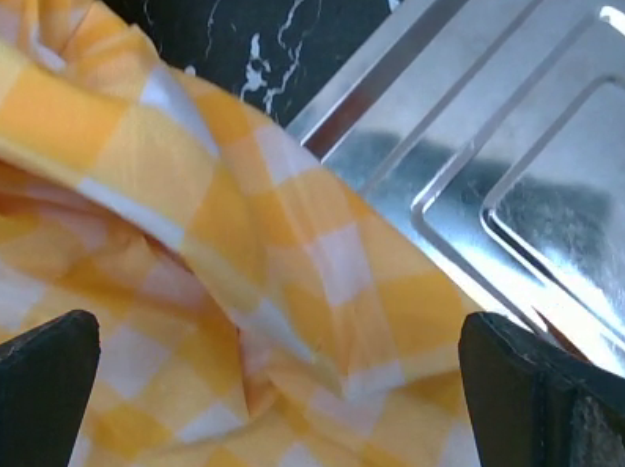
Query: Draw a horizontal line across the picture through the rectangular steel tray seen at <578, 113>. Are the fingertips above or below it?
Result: below
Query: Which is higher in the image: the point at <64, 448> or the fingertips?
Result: the fingertips
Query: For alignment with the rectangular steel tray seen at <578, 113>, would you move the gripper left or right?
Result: right
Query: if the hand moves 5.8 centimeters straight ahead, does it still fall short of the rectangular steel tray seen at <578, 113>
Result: yes
